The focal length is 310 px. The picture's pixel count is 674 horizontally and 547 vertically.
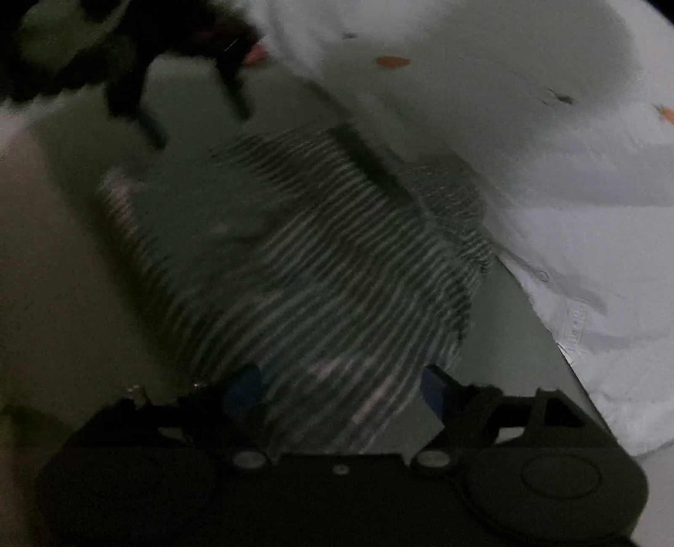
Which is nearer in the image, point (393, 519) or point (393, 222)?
point (393, 519)

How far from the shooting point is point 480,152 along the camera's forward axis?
41.9 cm

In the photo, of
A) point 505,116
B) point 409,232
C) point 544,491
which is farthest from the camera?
point 505,116

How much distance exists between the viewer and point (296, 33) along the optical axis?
1.610 ft

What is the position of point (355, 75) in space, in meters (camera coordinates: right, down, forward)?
(0.022, -0.396, 0.480)

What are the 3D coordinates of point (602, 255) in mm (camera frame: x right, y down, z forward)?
(385, -51, 346)

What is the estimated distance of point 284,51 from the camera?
1.746 ft

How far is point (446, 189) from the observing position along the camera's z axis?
46.0 centimetres

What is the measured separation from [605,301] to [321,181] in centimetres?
46.0

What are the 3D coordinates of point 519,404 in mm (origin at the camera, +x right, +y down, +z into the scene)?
(52, 34, 77)

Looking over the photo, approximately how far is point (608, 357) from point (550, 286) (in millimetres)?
177

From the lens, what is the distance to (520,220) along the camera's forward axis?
43.0cm

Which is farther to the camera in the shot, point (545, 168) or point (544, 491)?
point (545, 168)

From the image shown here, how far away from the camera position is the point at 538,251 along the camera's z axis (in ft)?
1.407

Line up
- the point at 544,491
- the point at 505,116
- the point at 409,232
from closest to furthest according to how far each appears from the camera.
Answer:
the point at 544,491
the point at 409,232
the point at 505,116

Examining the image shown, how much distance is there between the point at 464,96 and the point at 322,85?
29.3cm

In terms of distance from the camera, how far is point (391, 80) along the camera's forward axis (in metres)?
0.445

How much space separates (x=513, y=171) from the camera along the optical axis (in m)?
0.400

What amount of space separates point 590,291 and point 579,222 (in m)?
0.113

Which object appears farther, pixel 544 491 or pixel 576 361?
pixel 576 361

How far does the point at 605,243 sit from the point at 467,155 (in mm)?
256

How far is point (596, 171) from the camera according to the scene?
31.9cm

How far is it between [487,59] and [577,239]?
0.997 ft
